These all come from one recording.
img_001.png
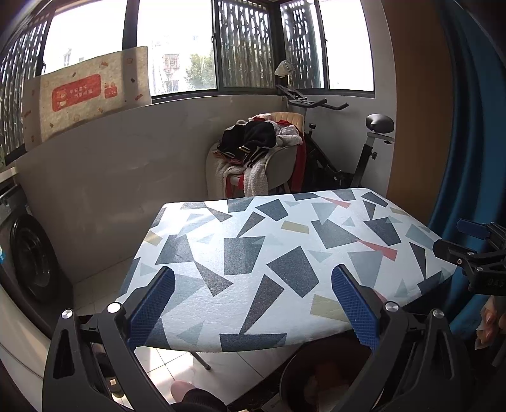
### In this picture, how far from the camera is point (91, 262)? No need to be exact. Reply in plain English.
It's roughly 1.01 m from the lens.

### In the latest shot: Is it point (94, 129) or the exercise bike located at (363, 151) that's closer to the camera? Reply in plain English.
Point (94, 129), by the look of it.

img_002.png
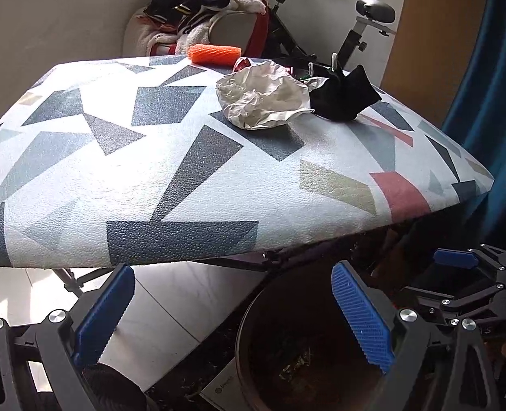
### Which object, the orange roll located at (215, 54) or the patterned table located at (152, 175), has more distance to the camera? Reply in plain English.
I'd go with the orange roll.

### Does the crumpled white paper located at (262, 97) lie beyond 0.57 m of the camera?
nope

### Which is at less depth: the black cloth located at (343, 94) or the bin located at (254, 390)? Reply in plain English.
It's the bin.

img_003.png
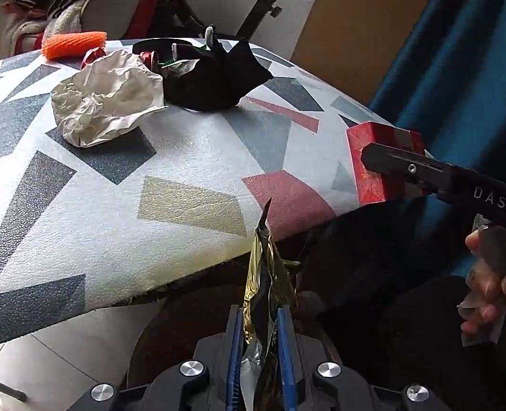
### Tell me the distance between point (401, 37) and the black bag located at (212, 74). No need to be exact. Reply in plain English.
Roughly 0.65 m.

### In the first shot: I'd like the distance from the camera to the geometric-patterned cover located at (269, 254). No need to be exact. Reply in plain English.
0.48 m from the camera.

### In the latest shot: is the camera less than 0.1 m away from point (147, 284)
nope

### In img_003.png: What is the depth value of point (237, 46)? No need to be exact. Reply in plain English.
0.35 m or so.

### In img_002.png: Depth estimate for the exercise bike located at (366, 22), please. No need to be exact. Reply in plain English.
Around 0.86 m.

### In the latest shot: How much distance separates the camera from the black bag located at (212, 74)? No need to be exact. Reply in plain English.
0.34 m, roughly.

